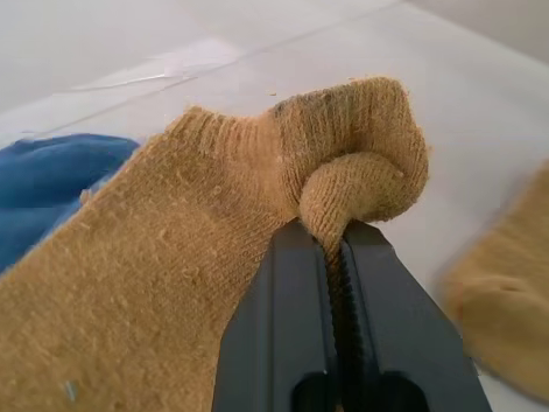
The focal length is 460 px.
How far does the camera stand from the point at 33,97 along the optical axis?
0.245 metres

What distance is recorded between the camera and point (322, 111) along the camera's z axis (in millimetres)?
95

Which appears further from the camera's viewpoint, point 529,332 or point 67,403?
point 529,332

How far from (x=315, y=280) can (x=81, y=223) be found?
0.057m

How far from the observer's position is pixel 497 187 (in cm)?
25.5

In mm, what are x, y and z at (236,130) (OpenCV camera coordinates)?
(-9, -18, 107)

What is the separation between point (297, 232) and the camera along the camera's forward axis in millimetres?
85

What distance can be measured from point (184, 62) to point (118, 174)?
21.1 centimetres

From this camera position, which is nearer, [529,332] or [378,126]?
[378,126]

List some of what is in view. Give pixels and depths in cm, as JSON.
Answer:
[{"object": "sock", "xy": [194, 248], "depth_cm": 10.3}]

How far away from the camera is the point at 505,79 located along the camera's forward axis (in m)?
0.354

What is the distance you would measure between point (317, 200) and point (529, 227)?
0.177 meters

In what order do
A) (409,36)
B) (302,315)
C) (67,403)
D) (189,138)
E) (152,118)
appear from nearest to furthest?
(302,315)
(67,403)
(189,138)
(152,118)
(409,36)

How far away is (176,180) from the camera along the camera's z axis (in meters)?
0.106

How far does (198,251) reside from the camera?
10.2cm

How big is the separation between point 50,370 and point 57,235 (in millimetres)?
27

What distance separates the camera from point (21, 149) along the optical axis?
0.184 m

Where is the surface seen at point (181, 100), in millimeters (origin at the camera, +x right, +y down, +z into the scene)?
(-54, -61, 265)
